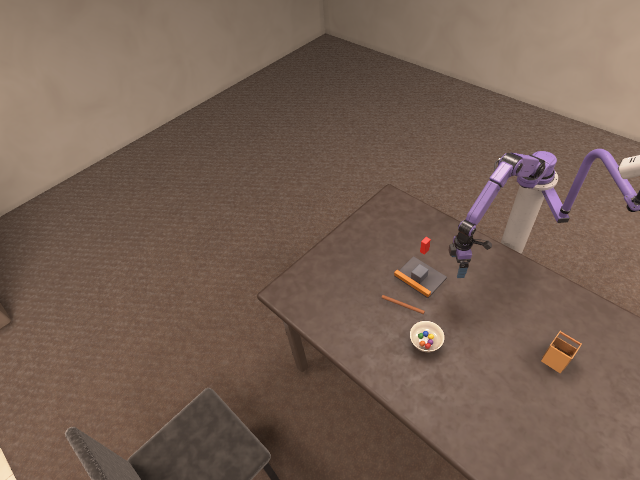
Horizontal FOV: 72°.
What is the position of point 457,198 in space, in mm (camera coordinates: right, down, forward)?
(1015, -306, 3273)

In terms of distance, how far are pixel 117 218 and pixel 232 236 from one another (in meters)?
0.985

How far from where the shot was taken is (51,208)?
11.866 ft

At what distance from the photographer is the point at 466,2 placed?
149.80 inches

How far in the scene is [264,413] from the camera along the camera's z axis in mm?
2369

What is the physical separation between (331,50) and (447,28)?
4.458 ft

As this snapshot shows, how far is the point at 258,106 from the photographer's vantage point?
4.325m

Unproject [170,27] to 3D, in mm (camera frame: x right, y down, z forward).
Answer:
(-1300, -1848, 3857)

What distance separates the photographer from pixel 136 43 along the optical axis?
371.5cm

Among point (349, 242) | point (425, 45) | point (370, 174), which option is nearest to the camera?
point (349, 242)

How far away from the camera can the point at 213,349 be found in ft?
8.681

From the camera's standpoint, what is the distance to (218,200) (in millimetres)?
3496

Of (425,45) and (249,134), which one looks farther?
(425,45)

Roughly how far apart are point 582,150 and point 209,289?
3.032 m

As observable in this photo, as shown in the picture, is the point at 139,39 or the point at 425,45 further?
the point at 425,45

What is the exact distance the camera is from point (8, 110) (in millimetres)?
3285

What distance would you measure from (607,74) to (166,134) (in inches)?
146.26

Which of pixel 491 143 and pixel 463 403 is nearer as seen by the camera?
pixel 463 403

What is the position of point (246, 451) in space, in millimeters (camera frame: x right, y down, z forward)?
(-299, 860, 1804)

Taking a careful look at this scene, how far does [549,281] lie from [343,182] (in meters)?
1.907

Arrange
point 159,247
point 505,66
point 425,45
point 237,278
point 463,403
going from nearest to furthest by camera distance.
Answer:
point 463,403 < point 237,278 < point 159,247 < point 505,66 < point 425,45

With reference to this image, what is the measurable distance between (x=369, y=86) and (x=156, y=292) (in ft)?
9.270

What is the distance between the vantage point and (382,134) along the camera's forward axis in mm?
3856
